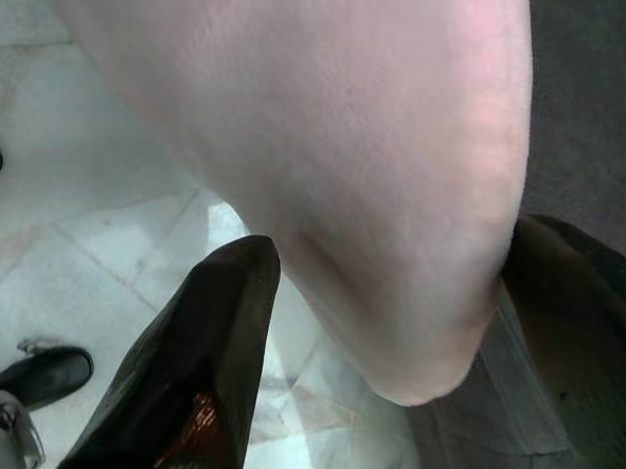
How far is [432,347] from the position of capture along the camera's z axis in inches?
3.67

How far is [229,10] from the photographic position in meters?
0.074

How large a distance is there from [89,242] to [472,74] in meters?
0.649

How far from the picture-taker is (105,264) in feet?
2.028

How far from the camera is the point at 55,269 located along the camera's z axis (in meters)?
0.599

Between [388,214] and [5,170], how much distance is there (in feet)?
2.232

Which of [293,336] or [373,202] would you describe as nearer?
[373,202]

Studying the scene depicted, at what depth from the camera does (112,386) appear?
61mm

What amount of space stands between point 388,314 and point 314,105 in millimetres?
46

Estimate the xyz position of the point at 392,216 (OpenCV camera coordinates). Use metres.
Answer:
(0.014, -0.003, 0.077)

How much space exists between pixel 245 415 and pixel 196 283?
23 mm

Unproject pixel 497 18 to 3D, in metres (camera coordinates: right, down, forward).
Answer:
(0.029, -0.033, 0.065)

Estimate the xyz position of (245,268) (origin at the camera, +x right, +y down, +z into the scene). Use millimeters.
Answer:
(-12, 6, 75)

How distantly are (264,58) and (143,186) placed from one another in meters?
0.625

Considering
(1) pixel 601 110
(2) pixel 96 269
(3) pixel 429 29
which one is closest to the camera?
(3) pixel 429 29

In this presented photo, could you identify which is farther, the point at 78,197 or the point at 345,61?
the point at 78,197

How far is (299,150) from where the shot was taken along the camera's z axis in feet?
0.267

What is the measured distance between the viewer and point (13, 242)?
1.923ft

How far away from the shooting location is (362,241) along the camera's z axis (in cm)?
8.4

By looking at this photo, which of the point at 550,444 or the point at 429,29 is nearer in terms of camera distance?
the point at 429,29

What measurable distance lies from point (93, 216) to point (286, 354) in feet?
1.189

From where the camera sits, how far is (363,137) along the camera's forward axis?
0.073 m

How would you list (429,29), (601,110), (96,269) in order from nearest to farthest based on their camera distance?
(429,29), (601,110), (96,269)
